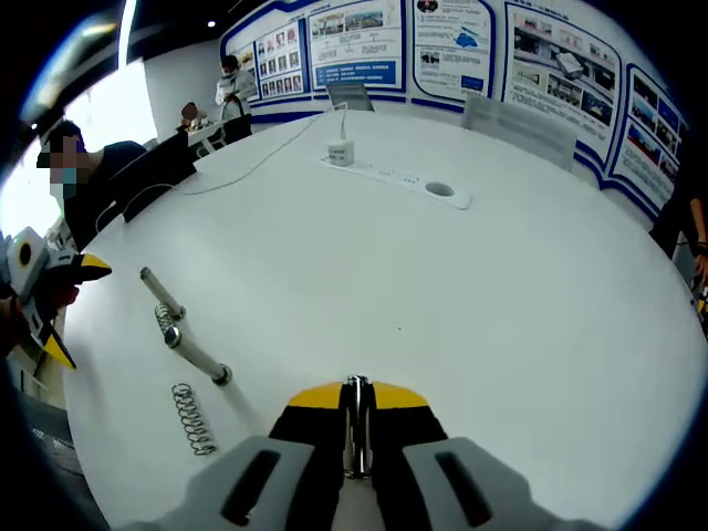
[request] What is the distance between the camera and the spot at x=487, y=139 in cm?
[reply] 57.1 cm.
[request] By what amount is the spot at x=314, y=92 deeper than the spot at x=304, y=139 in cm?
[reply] by 160.7 cm
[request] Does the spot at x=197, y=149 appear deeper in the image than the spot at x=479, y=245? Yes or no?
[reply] Yes
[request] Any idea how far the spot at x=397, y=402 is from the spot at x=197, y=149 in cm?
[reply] Estimated: 227.8 cm.
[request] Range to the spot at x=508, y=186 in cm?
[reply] The camera is 32.4 cm from the spot at x=508, y=186.
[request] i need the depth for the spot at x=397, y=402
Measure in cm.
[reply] It's roughly 8.1 cm from the lens.
